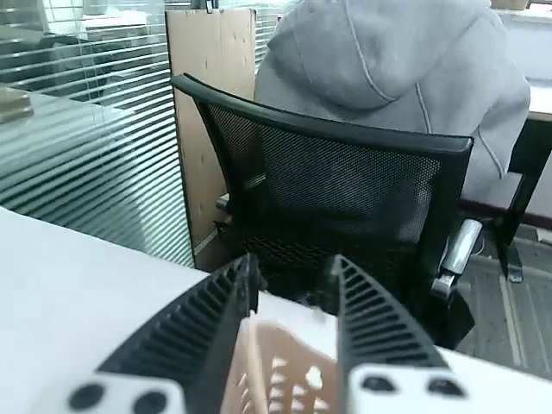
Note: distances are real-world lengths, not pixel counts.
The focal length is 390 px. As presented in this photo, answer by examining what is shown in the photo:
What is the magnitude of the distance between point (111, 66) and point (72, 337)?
0.744 m

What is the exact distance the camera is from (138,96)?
40.06 inches

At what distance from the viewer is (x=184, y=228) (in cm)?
130.7

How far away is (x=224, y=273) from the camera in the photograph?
0.119 meters

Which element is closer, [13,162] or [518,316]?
[13,162]

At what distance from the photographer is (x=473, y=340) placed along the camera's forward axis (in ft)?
4.355

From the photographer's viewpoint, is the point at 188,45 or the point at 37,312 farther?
the point at 188,45

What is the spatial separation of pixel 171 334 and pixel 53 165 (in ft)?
2.911

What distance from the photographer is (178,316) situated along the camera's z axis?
0.098 metres

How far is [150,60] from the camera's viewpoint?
103.3cm

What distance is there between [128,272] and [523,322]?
1458mm

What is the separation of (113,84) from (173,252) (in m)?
0.564

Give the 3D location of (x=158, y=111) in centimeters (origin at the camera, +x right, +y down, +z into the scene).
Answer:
(-34.9, -26.7, 108.8)

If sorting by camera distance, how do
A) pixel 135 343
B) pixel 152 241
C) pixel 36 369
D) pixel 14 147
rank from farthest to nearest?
pixel 152 241 → pixel 14 147 → pixel 36 369 → pixel 135 343

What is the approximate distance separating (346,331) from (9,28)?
901 millimetres

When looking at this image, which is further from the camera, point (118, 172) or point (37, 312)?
point (118, 172)

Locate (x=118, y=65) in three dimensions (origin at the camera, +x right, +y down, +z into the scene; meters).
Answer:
(-0.400, -0.343, 0.949)

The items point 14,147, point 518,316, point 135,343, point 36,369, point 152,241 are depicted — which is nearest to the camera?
point 135,343

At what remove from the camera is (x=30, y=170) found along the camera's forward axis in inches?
31.16

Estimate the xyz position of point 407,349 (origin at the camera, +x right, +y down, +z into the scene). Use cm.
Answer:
(2.8, 3.2, 8.7)

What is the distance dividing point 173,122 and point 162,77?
0.421 ft

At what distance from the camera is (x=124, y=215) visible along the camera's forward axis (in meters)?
1.057

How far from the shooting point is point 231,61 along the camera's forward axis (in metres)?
1.321
